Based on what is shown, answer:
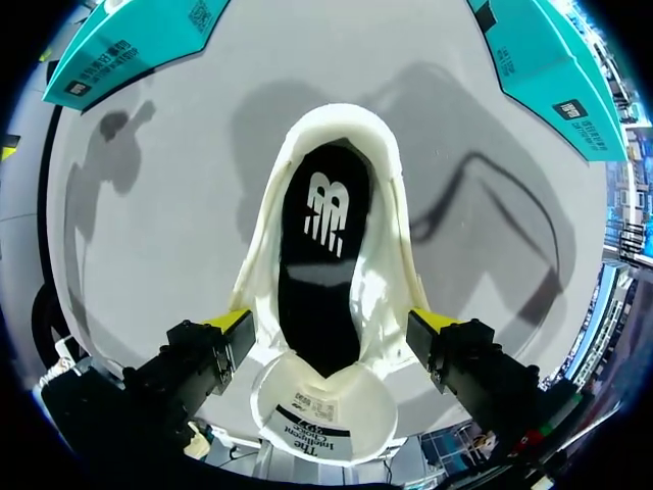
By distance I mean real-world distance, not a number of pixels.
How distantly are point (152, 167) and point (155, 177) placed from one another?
0.014 meters

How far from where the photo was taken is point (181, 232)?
0.195 meters

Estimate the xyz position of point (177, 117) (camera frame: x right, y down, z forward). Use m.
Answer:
(-0.178, -0.136, 0.175)

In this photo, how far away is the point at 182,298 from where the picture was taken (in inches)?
8.11

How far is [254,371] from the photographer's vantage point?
0.726ft

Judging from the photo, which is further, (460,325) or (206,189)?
(206,189)

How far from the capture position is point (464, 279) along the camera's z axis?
211mm

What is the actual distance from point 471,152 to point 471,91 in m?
0.086

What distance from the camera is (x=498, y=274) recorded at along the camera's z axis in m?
0.213

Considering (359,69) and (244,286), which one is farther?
(359,69)

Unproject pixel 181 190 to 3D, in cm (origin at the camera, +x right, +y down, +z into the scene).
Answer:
(-16.1, -4.8, 18.9)

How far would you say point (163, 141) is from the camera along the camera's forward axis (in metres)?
0.179

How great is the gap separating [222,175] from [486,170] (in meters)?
0.284

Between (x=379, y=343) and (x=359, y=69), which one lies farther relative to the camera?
(x=359, y=69)

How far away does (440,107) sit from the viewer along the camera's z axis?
7.20 inches

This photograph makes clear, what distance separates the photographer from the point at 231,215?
195 millimetres

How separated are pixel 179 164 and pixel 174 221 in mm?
62

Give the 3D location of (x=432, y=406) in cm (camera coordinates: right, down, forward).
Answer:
(16.7, 28.5, 24.5)

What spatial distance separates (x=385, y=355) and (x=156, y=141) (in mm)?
313

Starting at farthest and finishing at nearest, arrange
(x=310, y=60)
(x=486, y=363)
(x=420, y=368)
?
(x=420, y=368) → (x=310, y=60) → (x=486, y=363)

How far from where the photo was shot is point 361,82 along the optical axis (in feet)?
0.584

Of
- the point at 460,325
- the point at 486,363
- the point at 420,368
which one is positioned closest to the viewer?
the point at 486,363

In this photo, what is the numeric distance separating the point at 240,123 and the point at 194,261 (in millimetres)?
153
